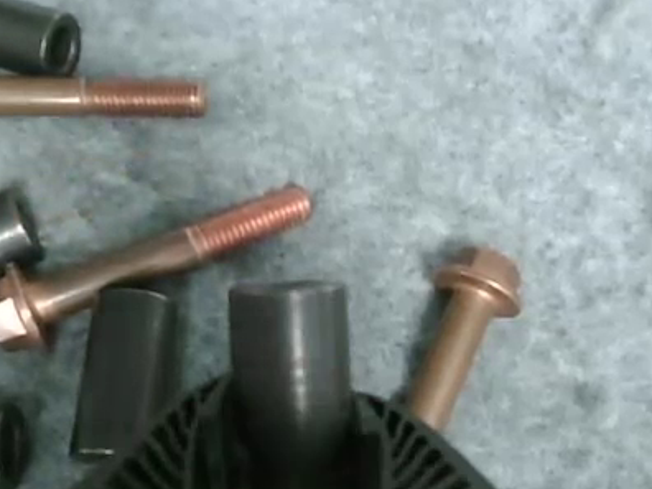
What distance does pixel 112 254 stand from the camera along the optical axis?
16.2cm

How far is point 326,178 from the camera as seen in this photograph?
0.590 feet

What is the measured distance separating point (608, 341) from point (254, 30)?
118mm

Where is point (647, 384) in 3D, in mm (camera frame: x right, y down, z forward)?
(70, 31, 161)

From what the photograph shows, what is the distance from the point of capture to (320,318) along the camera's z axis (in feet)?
0.386

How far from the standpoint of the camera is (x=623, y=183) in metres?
0.183

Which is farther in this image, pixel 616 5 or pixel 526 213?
pixel 616 5

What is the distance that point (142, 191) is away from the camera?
0.177 m

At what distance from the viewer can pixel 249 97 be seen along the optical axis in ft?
0.620

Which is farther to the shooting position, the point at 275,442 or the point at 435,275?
the point at 435,275

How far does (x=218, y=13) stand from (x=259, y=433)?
12.5 centimetres

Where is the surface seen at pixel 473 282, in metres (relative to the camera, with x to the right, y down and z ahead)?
(0.031, 0.008, 0.157)

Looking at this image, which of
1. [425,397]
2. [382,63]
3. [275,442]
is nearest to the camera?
[275,442]

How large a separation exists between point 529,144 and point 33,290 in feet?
0.397

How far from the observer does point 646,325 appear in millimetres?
167

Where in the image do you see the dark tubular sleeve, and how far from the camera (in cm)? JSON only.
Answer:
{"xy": [287, 338], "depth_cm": 11.6}

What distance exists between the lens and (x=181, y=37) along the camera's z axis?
0.196 meters
